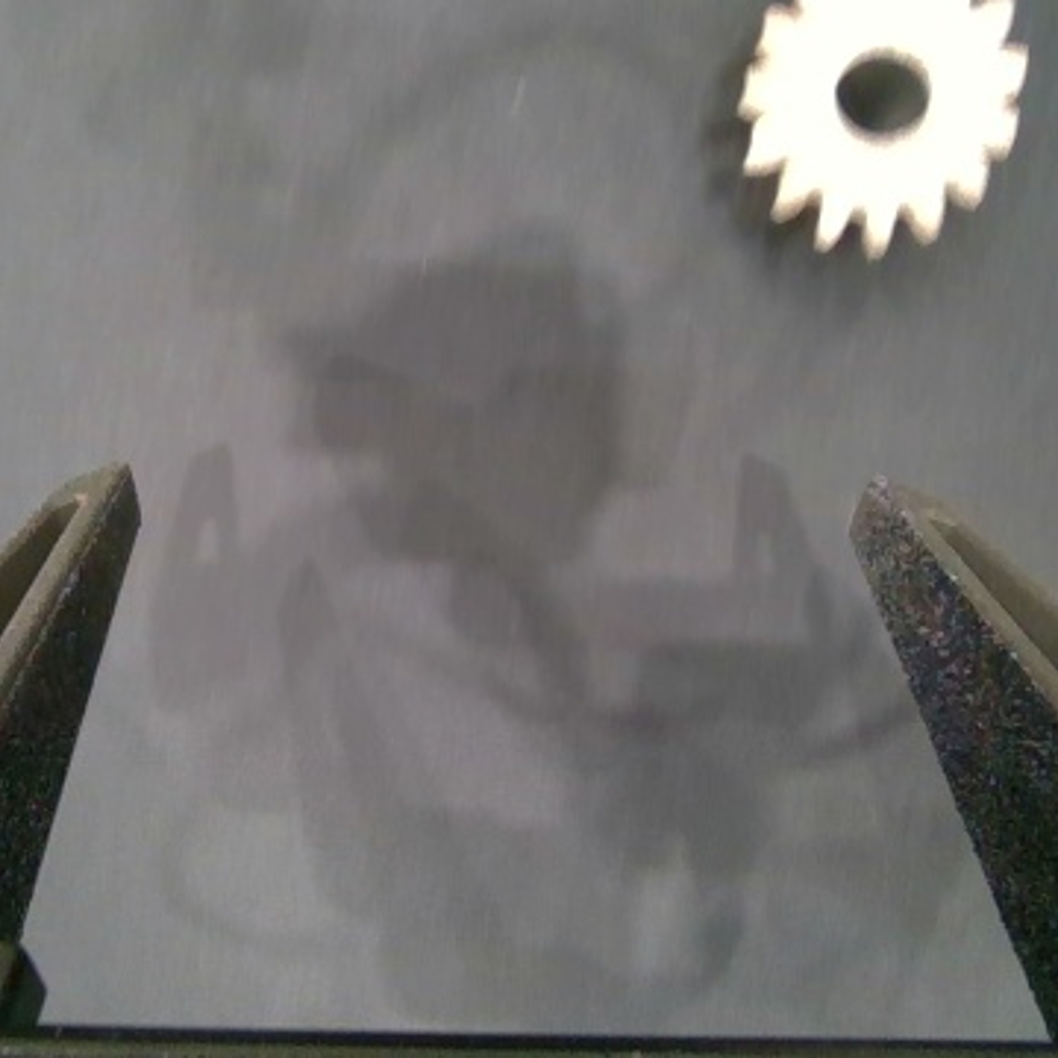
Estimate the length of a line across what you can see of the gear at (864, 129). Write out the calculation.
Physical size ~ 4.0 cm
Edge pixels: (753, 129), (1015, 129)
Apparent size = 1015 - 753 = 262 px
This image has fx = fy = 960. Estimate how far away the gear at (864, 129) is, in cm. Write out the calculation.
Distance from the camera = focal length * physical size / apparent size = 960 * 4.0 / 262 = 14.7 cm
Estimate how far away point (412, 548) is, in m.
0.185
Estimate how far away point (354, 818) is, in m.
0.198
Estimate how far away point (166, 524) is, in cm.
18.4
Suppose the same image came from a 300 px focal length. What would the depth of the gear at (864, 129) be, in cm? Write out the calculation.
Distance from the camera = focal length * physical size / apparent size = 300 * 4.0 / 262 = 4.6 cm
